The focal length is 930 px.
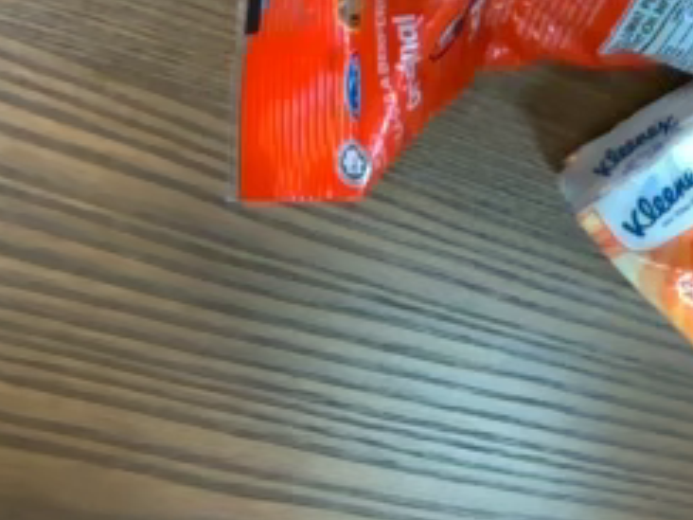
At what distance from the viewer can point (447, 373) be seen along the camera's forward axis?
0.290 metres

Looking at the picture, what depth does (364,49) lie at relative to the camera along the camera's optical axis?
0.189m

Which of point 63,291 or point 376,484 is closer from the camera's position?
point 63,291

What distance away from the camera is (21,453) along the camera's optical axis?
271 millimetres

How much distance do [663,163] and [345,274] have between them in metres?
0.091

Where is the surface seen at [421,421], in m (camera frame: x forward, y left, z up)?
(0.298, -0.025, -0.052)

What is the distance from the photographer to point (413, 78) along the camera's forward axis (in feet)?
0.636

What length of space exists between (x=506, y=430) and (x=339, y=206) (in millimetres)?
109

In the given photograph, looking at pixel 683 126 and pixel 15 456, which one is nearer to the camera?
pixel 683 126

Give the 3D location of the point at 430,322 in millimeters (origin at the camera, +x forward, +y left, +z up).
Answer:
(278, -26, -19)

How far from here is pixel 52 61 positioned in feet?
0.703

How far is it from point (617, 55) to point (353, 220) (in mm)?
83

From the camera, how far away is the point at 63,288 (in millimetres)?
246

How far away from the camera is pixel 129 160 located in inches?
9.09

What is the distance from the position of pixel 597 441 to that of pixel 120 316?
6.77 inches

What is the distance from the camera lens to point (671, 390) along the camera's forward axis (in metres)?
0.317

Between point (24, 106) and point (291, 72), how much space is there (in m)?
0.069

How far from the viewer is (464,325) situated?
0.281 metres

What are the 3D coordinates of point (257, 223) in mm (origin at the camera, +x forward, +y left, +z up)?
(248, 23, 10)

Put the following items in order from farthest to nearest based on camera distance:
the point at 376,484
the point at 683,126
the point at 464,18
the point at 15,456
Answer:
the point at 376,484 → the point at 15,456 → the point at 683,126 → the point at 464,18

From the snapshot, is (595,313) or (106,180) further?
(595,313)

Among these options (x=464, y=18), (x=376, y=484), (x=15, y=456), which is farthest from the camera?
(x=376, y=484)

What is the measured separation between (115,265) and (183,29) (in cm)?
6.6
